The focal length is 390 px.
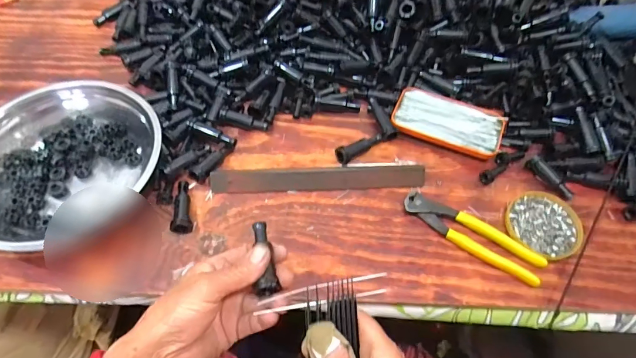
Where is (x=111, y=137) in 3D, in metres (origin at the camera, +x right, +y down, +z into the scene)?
(-0.272, -0.054, 0.510)

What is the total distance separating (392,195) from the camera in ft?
1.608

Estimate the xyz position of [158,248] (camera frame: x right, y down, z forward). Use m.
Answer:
(-0.184, 0.080, 0.447)

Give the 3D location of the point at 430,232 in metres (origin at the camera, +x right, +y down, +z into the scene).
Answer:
(0.134, 0.064, 0.461)

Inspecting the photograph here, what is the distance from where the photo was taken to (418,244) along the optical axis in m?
0.454

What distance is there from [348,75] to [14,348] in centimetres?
88.7

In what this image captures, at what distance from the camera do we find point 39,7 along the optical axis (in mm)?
694

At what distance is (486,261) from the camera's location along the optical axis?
44.1 centimetres

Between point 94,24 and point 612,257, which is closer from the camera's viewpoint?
point 612,257

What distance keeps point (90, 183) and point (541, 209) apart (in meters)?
0.563

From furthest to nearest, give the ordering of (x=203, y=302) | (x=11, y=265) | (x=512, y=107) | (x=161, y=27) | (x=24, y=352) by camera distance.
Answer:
1. (x=24, y=352)
2. (x=161, y=27)
3. (x=512, y=107)
4. (x=11, y=265)
5. (x=203, y=302)

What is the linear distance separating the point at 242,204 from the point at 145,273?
13.2 centimetres

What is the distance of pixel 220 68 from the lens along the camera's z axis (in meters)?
0.562

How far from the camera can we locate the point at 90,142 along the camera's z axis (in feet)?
1.668

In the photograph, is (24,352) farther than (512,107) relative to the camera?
Yes

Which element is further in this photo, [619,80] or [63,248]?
[619,80]

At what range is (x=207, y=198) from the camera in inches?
18.85

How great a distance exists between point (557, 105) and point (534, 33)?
0.121m

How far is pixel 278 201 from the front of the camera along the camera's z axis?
0.480 m

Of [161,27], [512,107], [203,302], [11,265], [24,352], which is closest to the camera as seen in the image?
[203,302]

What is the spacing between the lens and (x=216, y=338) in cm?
32.5

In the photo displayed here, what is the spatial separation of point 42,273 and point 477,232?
49.5 cm

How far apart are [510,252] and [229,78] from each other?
432mm
